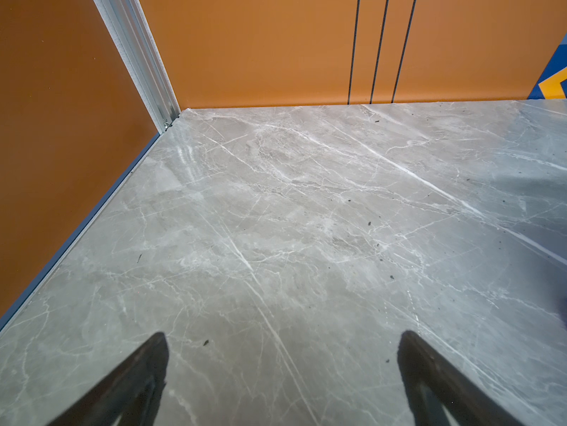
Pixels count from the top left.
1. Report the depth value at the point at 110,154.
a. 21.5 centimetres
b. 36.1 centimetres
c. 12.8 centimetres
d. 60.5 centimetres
b
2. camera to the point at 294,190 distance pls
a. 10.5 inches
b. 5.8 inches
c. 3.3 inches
a
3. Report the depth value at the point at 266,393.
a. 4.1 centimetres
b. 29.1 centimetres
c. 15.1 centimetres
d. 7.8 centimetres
c
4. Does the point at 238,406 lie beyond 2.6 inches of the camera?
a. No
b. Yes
b
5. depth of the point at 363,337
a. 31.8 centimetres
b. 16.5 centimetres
b
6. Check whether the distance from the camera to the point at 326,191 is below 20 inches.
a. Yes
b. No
a
